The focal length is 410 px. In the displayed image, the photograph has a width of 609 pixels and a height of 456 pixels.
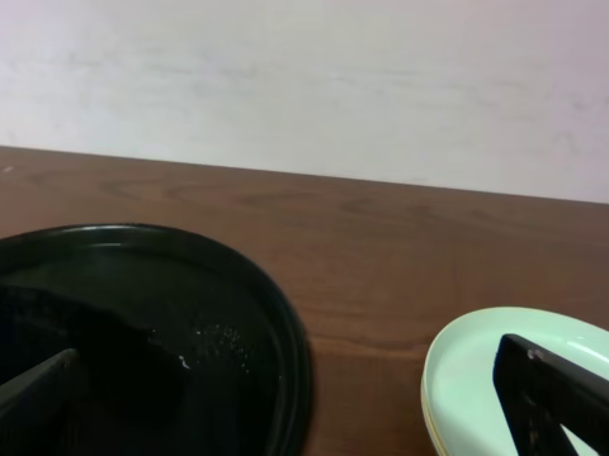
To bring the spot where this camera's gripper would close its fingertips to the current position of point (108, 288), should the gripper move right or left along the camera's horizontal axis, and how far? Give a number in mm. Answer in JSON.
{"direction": "left", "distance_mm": 172}

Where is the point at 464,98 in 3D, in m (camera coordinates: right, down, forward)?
(0.213, -0.173, 0.559)

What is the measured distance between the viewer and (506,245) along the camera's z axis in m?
0.496

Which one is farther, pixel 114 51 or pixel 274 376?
pixel 114 51

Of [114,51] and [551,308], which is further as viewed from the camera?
[114,51]

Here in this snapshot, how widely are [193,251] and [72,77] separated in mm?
379

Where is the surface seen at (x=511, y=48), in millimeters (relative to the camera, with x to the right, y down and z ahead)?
(259, -225, 528)

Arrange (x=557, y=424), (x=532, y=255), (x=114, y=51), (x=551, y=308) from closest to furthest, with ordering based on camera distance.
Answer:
(x=557, y=424) < (x=551, y=308) < (x=532, y=255) < (x=114, y=51)

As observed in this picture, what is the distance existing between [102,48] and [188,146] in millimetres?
177

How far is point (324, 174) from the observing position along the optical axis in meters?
0.623

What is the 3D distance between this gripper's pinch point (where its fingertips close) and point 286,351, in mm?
218

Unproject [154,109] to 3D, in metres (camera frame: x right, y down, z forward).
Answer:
(-0.223, -0.175, 0.594)

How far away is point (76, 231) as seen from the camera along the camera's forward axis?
40.6 centimetres

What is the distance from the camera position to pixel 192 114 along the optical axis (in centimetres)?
59.3

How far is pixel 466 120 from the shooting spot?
574mm

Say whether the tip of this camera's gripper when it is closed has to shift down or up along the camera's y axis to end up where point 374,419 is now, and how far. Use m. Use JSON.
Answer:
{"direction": "down", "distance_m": 0.094}

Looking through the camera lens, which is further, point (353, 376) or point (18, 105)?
point (18, 105)

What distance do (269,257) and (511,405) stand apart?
348 millimetres

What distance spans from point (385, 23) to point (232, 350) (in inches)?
17.21

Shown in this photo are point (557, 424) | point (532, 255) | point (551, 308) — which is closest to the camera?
point (557, 424)

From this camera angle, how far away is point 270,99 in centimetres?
57.4

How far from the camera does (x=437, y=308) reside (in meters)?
0.383

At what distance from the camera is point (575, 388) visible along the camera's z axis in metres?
0.073

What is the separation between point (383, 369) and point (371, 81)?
38.7 cm

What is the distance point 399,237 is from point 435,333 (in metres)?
0.156

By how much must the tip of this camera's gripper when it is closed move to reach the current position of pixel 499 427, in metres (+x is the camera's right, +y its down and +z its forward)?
(0.133, 0.097, 0.182)

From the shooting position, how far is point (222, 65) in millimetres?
556
